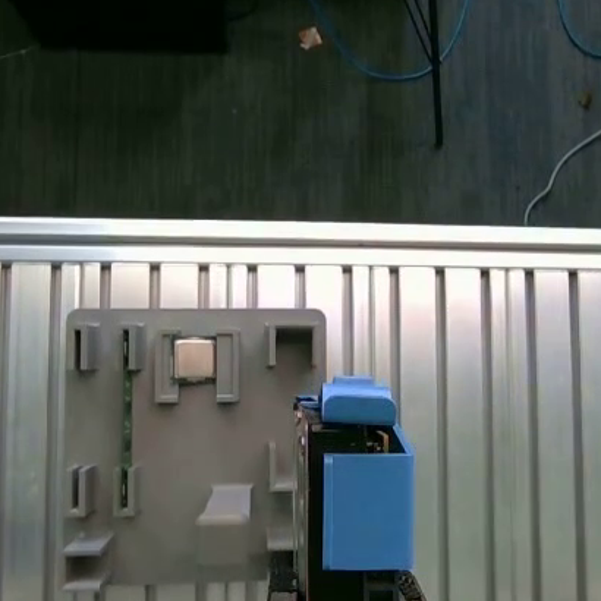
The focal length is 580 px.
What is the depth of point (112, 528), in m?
0.447
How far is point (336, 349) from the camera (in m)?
0.480
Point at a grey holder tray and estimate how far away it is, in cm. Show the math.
Position in the image: (179, 487)
Edges: (193, 310), (193, 579)
Size in pixels = 579 − 310 = 269 px
Actual size ≈ 21.2 cm
Distance from the camera = focal length × actual size ÷ size in pixels = 580 × 21.2 ÷ 269 = 45.7 cm
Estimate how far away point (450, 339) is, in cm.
49.0
